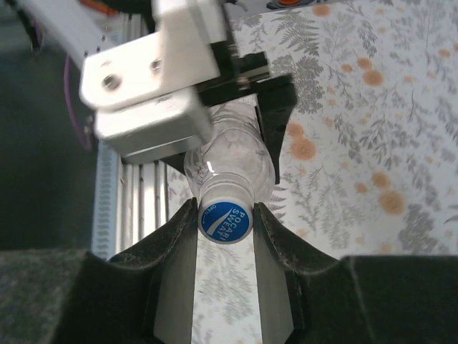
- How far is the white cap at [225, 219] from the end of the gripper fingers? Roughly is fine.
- 4 centimetres
